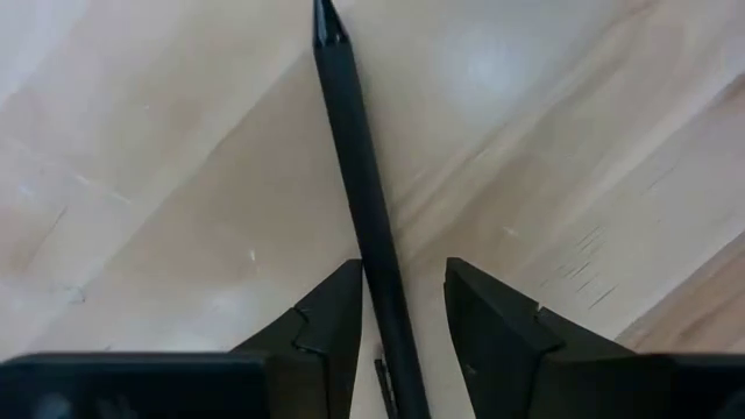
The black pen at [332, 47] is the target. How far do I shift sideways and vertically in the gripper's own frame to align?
It's 2.1cm to the left and 6.2cm up in the gripper's frame.
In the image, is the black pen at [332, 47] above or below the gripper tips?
In the image, the black pen at [332, 47] is above the gripper tips.
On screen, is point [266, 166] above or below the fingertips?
Point [266, 166] appears above the fingertips in the image.
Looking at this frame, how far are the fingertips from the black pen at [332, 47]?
The gap is 6.6cm.
